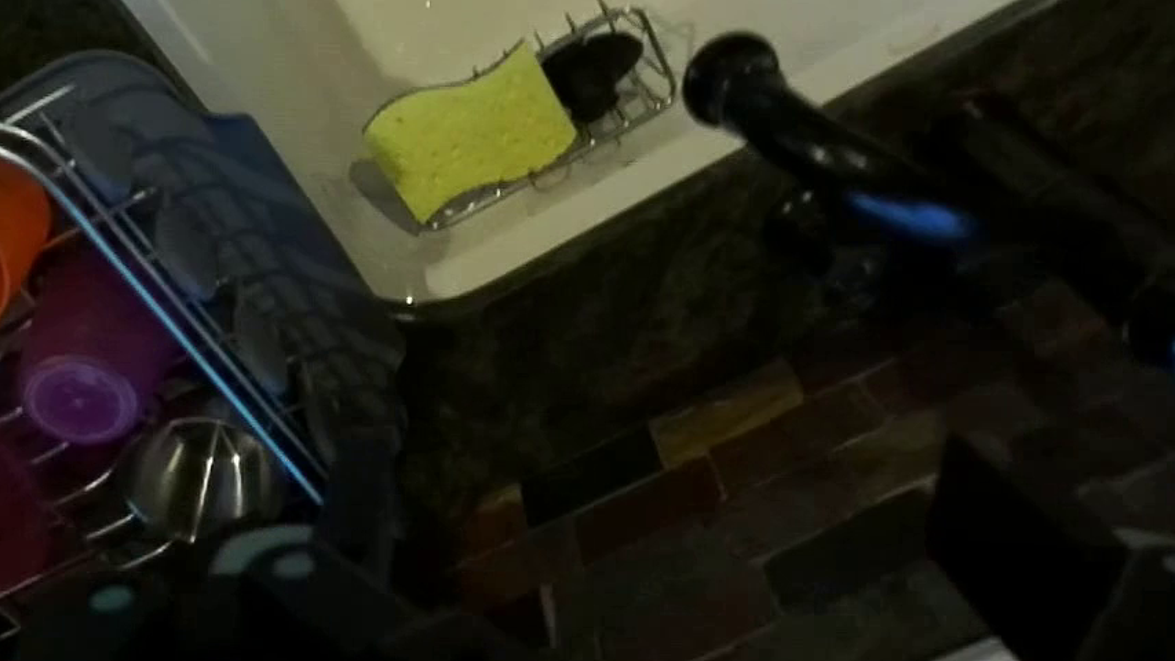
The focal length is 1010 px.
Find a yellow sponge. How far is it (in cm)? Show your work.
Pixel: (458, 137)
Endpoints: (385, 172), (555, 93)
Size in the image = sqrt((555 - 385)**2 + (172 - 93)**2) = 187 px
Real size ~ 11.5 cm
Depth = focal length * real size / size in the image = 1010 * 11.5 / 187 = 62.1 cm
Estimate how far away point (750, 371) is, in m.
0.67
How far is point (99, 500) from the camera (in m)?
0.58
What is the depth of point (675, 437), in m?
0.66
